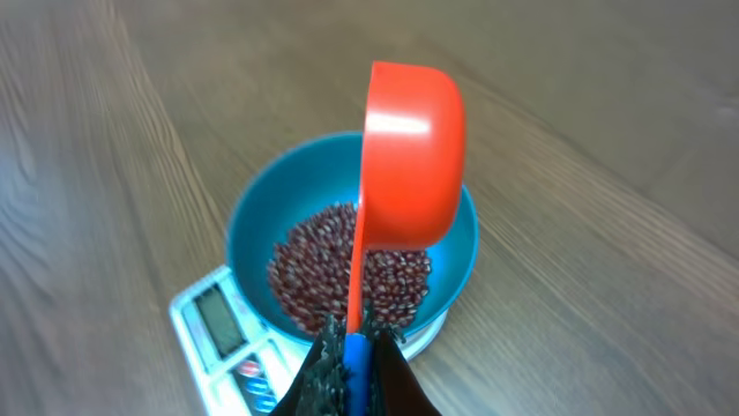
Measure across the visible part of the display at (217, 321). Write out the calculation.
Real size: about 2.3 cm
Endpoints: (206, 327), (232, 315)
Size in the image = sqrt((232 - 206)^2 + (327 - 315)^2) = 29 px
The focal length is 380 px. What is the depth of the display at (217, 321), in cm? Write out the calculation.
Distance from the camera = focal length * real size / size in the image = 380 * 2.3 / 29 = 30.1 cm
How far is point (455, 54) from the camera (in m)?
0.527
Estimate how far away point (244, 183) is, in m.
0.412
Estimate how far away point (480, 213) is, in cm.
37.2
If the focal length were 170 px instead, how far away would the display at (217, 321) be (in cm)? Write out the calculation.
Distance from the camera = focal length * real size / size in the image = 170 * 2.3 / 29 = 13.5 cm
